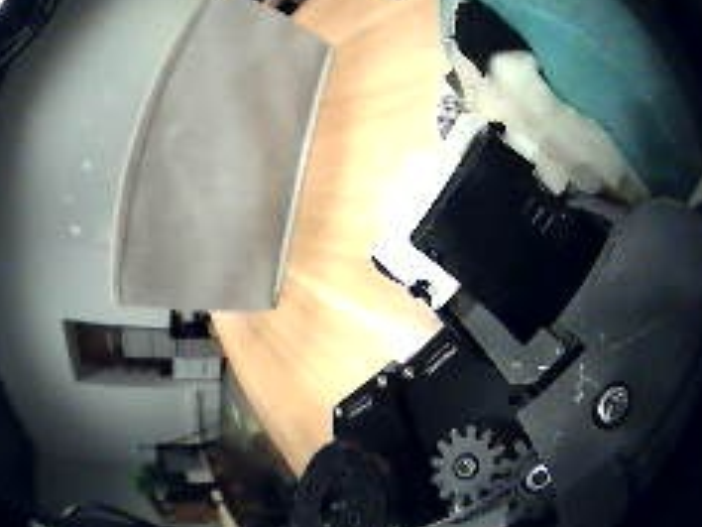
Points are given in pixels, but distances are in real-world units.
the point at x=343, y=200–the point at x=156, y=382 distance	3.760 m.
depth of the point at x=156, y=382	2.214 m.
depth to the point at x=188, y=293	0.165 m.
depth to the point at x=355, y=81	0.162 m.
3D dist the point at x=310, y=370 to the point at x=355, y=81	0.254 m.
